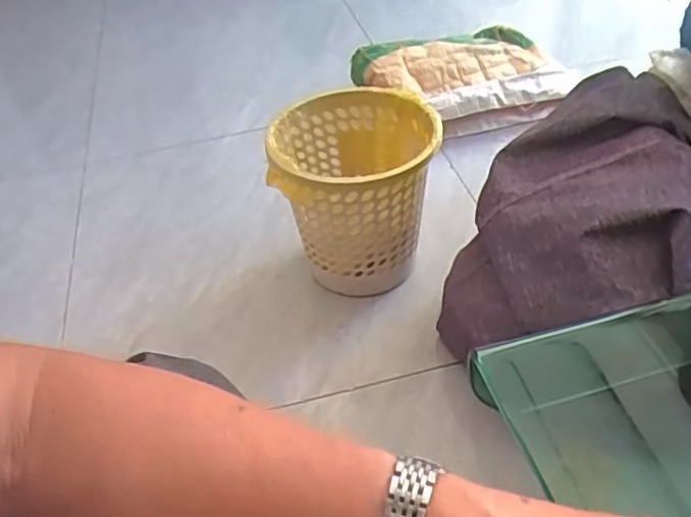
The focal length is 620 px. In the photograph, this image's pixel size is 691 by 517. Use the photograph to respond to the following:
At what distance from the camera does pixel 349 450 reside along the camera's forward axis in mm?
271

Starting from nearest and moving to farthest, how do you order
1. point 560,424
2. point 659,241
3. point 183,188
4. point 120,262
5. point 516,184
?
1. point 560,424
2. point 659,241
3. point 516,184
4. point 120,262
5. point 183,188

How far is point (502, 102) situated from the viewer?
139.4 centimetres

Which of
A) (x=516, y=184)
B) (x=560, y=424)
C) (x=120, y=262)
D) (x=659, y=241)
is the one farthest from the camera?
(x=120, y=262)

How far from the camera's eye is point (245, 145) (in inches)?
52.67

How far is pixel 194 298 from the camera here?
114.0 centimetres

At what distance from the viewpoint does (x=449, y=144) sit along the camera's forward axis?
1339 millimetres

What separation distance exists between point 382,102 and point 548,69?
65.0cm

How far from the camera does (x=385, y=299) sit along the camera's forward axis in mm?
1065

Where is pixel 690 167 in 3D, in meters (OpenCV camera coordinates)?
(0.400, -0.106, 0.719)

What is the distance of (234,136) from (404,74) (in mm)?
398

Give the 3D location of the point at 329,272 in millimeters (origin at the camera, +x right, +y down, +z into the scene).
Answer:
(-26, 23, 1030)

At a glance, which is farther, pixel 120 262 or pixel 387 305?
pixel 120 262

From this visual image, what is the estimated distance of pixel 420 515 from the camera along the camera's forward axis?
25.1 cm

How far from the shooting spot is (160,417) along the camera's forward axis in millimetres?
274

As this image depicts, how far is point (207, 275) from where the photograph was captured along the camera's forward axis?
1.16 m

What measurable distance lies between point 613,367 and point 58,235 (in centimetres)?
110.7

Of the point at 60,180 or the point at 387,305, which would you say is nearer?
the point at 387,305

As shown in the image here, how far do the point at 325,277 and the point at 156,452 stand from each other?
0.77 metres

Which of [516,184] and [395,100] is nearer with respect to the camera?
[516,184]

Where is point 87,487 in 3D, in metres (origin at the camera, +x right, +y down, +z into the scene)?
(-0.113, 0.101, 0.271)

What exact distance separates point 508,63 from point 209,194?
76.4cm

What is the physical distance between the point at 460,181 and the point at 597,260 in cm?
66.3
